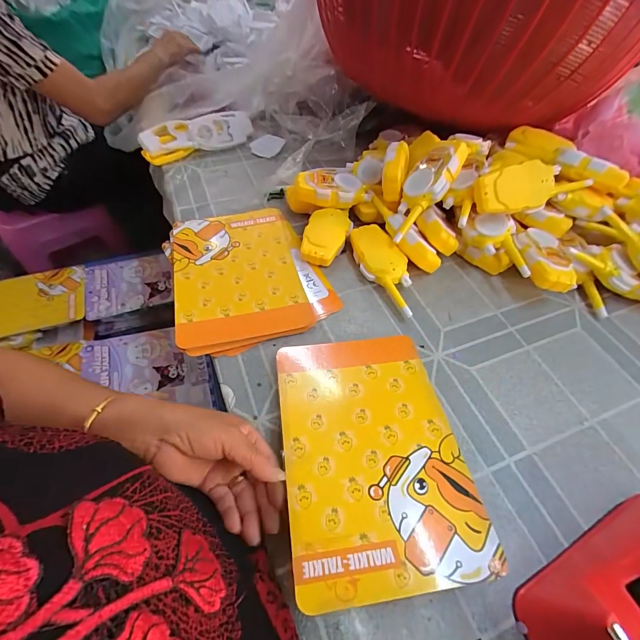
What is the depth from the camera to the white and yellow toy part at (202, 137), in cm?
69.0
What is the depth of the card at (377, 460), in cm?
33.9
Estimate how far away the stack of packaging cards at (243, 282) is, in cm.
49.6
